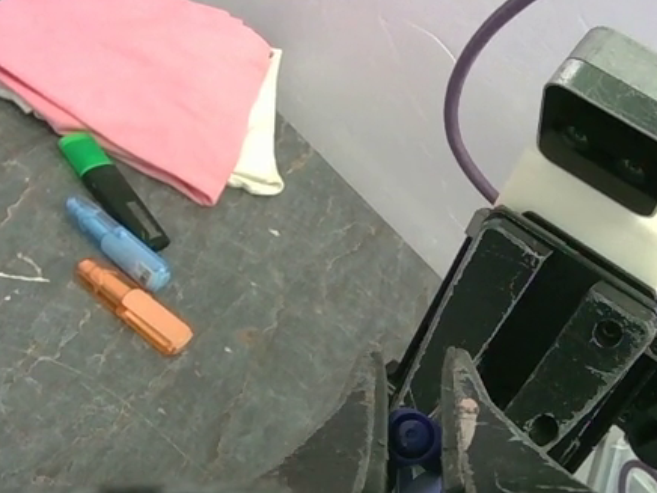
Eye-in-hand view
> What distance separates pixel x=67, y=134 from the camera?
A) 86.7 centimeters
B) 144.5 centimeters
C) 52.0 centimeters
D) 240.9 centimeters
C)
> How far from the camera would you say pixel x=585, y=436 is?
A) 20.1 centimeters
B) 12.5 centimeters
A)
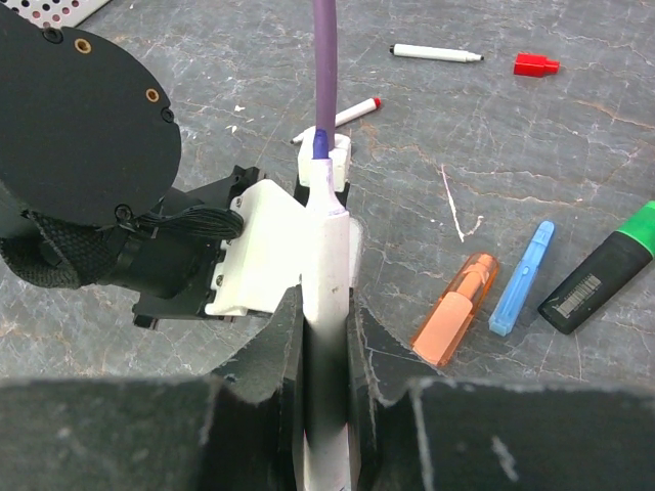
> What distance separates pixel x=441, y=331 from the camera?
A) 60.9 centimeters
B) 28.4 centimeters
B)
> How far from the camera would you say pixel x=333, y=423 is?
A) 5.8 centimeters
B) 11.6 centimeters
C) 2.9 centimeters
B)
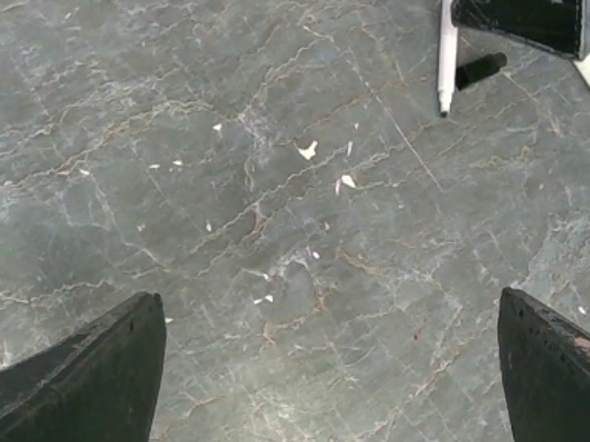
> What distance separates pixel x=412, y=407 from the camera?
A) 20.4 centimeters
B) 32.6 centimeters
B)
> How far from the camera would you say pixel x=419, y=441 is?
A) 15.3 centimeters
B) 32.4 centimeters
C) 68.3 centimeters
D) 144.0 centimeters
B)
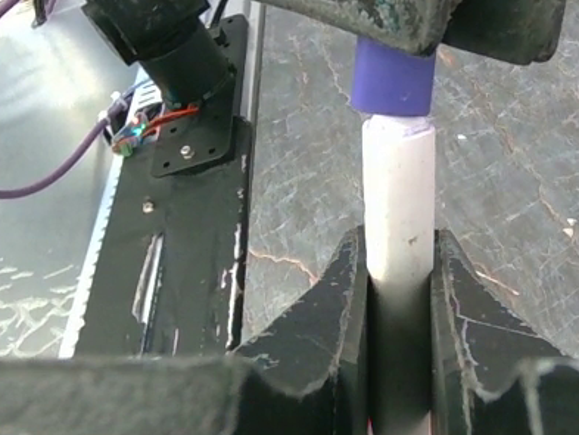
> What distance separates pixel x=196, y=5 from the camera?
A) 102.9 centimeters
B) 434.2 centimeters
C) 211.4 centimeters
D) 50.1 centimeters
D)
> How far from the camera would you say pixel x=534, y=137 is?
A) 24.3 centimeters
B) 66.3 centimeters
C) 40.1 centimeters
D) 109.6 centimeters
C)
